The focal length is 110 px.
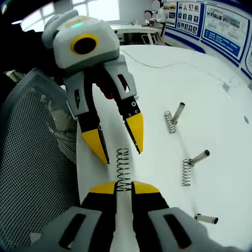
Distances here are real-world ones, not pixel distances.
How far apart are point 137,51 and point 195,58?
38.5 centimetres

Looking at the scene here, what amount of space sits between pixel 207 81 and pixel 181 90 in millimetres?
198

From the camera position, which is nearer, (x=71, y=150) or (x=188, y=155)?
(x=188, y=155)

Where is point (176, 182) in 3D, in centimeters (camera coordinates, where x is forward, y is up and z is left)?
(16.7, -10.3, -9.2)

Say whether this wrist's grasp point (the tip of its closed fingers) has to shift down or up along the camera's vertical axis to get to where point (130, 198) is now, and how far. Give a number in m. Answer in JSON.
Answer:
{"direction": "down", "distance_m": 0.056}

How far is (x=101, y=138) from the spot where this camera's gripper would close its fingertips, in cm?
6.0

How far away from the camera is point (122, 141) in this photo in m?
0.219

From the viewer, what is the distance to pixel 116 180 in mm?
177

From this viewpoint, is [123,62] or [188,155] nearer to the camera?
[123,62]

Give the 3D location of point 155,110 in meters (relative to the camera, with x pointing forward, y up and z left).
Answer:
(0.261, 0.039, -0.073)

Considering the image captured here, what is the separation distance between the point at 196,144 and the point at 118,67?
215 mm

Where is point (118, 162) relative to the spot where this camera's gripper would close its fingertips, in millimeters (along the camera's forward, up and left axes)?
(71, 0, 17)

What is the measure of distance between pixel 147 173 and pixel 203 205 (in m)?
0.143

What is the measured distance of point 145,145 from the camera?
8.35 inches

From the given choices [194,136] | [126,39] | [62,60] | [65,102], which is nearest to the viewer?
[62,60]

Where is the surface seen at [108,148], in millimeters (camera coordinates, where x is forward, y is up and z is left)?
(211, -43, 35)

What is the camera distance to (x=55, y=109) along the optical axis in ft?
0.726

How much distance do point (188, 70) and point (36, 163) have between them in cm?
59.9

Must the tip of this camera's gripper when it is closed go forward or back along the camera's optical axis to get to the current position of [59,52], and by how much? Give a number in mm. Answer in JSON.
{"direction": "back", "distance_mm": 44}

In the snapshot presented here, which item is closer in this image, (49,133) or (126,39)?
(49,133)

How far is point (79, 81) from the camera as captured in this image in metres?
0.125

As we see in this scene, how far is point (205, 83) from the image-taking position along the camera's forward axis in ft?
1.122

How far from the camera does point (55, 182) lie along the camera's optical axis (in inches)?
6.37

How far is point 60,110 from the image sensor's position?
9.26 inches

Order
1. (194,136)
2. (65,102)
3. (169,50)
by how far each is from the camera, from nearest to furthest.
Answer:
(194,136) < (65,102) < (169,50)

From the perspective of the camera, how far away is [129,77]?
0.130m
